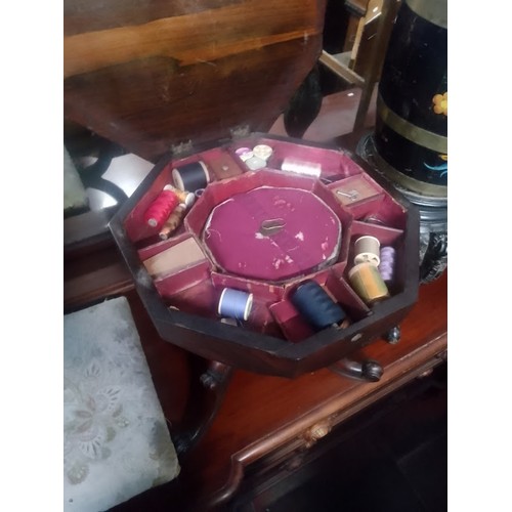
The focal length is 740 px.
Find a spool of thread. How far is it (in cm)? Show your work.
Position in the image: (316, 305)
Edges: (296, 289), (338, 324)
Span in pixels = √((338 - 296)² + (324 - 289)²) = 55 px
Physical span ≈ 7.0 cm
Depth = focal length × physical span / span in pixels = 740 × 7.0 / 55 = 94.2 cm
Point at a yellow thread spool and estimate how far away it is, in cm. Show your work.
Position in the image: (368, 283)
Edges: (355, 265), (381, 299)
Span in pixels = √((381 - 355)² + (299 - 265)²) = 43 px
Physical span ≈ 5.6 cm
Depth = focal length × physical span / span in pixels = 740 × 5.6 / 43 = 96.4 cm
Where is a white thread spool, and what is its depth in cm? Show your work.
Position in the image: (301, 167)
Edges: (281, 164), (321, 171)
Span in pixels = √((321 - 281)² + (171 - 164)²) = 41 px
Physical span ≈ 6.2 cm
Depth = focal length × physical span / span in pixels = 740 × 6.2 / 41 = 111.9 cm
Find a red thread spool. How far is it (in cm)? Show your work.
Position in the image: (161, 209)
Edges: (147, 224), (173, 193)
Span in pixels = √((173 - 147)² + (224 - 193)²) = 40 px
Physical span ≈ 5.8 cm
Depth = focal length × physical span / span in pixels = 740 × 5.8 / 40 = 107.3 cm
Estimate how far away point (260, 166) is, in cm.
112.8
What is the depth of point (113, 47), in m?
0.973
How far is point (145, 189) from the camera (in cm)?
104.7
